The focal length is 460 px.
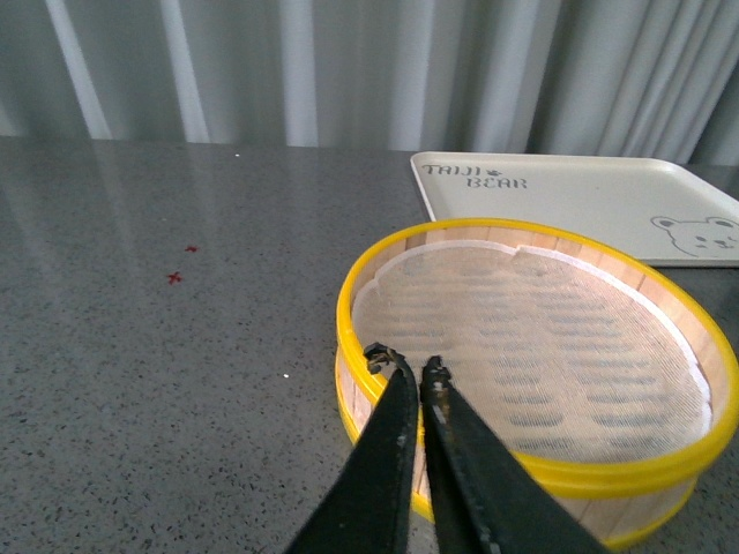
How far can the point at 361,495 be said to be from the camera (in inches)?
2.49

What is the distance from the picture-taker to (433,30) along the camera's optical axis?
581 millimetres

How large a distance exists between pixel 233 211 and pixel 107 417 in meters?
0.278

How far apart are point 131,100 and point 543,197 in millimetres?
581

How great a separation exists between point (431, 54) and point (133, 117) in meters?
0.430

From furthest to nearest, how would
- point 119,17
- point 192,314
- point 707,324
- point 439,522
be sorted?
point 119,17 > point 192,314 > point 707,324 > point 439,522

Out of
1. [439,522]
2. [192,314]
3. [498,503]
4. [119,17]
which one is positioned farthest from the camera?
[119,17]

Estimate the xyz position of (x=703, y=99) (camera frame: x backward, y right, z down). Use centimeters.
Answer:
(-64.4, 47.3, -26.0)

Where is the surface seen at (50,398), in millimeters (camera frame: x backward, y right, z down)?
(-281, -196, 71)

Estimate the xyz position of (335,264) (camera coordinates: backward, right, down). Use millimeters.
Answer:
(-420, -30, -17)

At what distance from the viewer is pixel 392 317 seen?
310 millimetres

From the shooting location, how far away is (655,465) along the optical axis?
18.7cm

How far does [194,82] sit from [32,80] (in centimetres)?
23.5

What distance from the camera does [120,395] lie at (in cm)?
28.6

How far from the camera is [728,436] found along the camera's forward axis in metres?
0.205

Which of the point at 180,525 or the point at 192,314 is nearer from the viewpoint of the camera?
the point at 180,525

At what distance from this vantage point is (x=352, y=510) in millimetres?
61

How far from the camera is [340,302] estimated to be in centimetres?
26.8

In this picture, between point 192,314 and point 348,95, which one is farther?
point 348,95

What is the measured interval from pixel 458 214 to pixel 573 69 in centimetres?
31.0

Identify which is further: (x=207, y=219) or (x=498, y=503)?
(x=207, y=219)

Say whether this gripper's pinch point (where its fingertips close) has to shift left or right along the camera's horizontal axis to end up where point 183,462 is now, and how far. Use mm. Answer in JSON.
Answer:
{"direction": "left", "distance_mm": 111}

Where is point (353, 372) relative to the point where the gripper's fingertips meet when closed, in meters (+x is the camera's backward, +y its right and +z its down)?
(-0.130, -0.016, 0.023)

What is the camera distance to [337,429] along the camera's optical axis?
0.895 ft

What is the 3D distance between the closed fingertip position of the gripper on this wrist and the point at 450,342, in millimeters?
204

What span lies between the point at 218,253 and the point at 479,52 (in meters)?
0.461

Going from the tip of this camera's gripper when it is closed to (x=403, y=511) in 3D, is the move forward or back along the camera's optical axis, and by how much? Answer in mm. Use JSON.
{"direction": "back", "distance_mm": 39}
